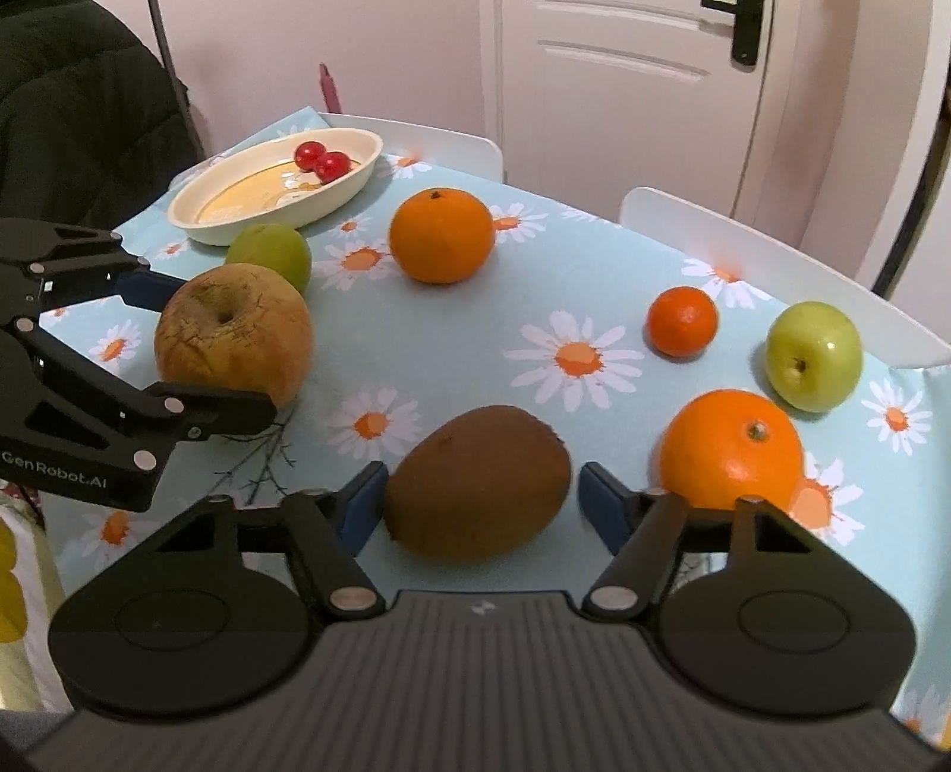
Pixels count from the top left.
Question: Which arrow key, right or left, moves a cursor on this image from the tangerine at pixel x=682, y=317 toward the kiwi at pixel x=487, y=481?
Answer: left

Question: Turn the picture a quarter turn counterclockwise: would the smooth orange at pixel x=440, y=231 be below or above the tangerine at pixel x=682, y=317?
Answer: below

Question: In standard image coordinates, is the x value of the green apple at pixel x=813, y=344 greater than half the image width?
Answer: yes

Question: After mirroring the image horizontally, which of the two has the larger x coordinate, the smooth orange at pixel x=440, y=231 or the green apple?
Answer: the smooth orange

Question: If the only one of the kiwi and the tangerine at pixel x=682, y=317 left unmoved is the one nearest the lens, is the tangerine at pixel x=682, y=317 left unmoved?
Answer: no

